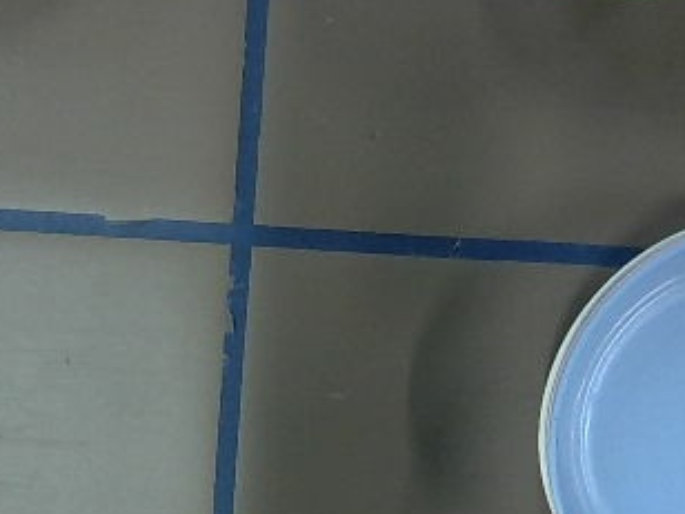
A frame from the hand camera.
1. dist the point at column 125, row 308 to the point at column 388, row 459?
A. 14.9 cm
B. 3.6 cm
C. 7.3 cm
A.
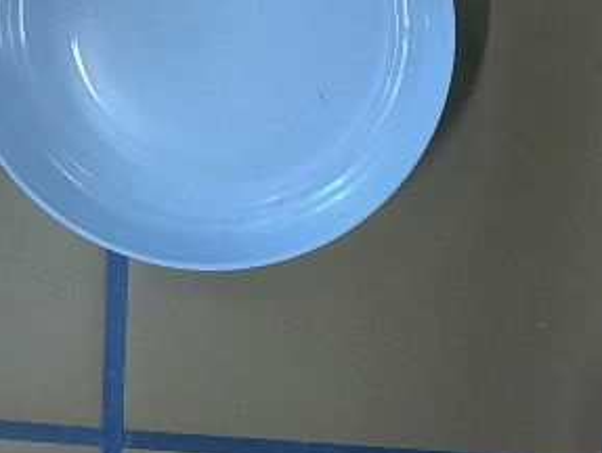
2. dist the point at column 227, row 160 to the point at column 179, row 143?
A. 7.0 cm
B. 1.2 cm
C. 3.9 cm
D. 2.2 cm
D.
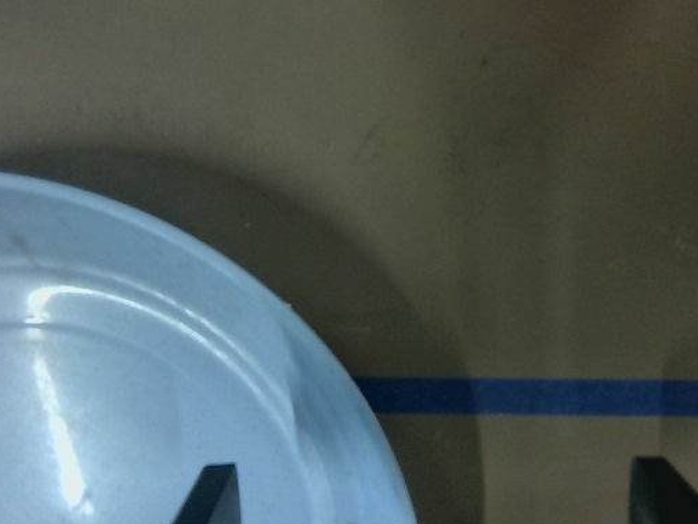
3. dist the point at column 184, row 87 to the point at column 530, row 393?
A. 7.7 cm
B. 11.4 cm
B.
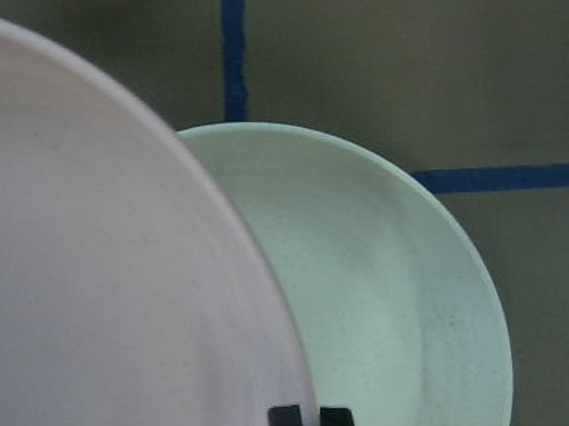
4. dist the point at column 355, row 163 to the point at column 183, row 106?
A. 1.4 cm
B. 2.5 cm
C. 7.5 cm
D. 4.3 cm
C.
